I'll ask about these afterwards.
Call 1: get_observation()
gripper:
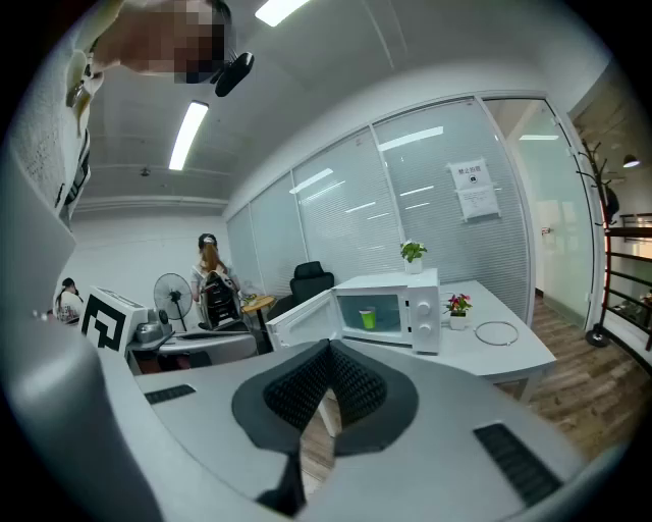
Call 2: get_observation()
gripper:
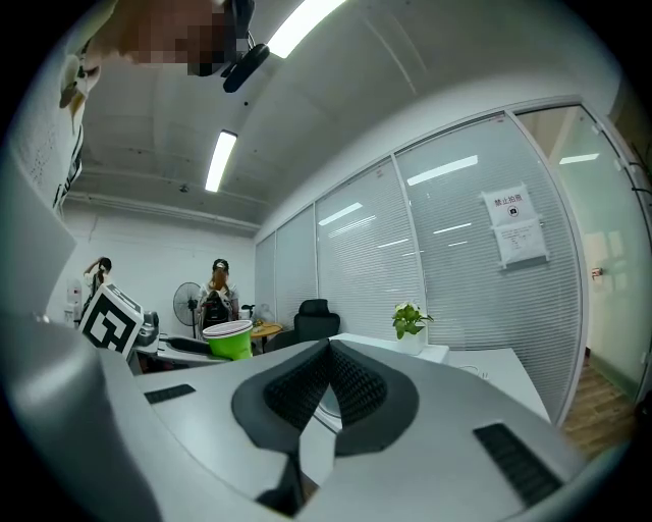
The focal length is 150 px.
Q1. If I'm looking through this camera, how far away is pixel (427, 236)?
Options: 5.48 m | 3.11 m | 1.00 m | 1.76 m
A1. 1.00 m

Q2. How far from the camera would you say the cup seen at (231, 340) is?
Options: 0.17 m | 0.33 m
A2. 0.17 m

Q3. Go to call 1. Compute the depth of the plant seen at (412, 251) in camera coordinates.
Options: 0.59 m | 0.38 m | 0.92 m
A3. 0.59 m

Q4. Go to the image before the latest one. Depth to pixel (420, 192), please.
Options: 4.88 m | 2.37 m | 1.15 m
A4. 1.15 m

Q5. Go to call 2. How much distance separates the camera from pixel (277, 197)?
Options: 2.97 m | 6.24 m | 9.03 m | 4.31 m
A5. 2.97 m

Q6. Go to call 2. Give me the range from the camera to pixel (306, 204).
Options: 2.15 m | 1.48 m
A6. 2.15 m

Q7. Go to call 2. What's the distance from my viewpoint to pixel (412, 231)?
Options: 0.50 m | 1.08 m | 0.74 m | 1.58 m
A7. 1.08 m

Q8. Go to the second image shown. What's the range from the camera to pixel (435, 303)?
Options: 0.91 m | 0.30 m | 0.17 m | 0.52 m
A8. 0.91 m

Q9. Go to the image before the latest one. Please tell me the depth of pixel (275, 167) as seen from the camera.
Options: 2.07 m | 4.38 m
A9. 2.07 m

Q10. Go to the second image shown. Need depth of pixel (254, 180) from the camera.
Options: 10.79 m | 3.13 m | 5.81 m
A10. 3.13 m

